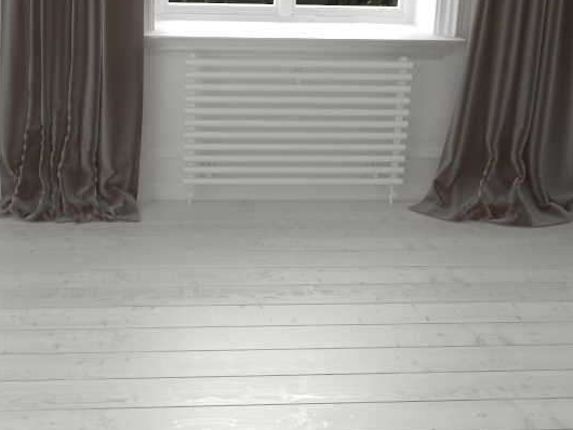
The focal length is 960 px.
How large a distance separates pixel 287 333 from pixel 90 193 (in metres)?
1.18

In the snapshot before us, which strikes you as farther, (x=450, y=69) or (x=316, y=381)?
(x=450, y=69)

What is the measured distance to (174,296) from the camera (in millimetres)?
3010

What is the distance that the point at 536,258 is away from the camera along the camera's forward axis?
11.4ft

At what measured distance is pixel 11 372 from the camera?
2517 mm

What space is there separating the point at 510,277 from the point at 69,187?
5.40 feet

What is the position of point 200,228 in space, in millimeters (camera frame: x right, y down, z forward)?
(-322, 50, 3575)

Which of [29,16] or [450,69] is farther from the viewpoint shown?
[450,69]

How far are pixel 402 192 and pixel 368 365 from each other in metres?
1.45

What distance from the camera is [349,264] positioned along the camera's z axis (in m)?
3.33

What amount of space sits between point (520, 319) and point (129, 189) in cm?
155

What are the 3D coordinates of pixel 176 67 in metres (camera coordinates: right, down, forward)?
(-0.43, -0.58, 3.70)

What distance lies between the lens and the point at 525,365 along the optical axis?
2721 mm

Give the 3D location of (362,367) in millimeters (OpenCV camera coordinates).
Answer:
(205, 414, 2653)

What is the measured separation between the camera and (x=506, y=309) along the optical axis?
3057mm

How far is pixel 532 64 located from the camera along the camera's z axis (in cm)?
372

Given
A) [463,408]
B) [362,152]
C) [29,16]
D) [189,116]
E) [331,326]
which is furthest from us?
[362,152]

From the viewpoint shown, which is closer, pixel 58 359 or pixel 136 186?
pixel 58 359

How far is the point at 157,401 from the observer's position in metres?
2.43

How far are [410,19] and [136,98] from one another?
128cm

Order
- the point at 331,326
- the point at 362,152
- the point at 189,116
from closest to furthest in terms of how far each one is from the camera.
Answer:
the point at 331,326, the point at 189,116, the point at 362,152

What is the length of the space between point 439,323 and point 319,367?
0.49 meters

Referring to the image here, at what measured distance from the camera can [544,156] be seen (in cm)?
390
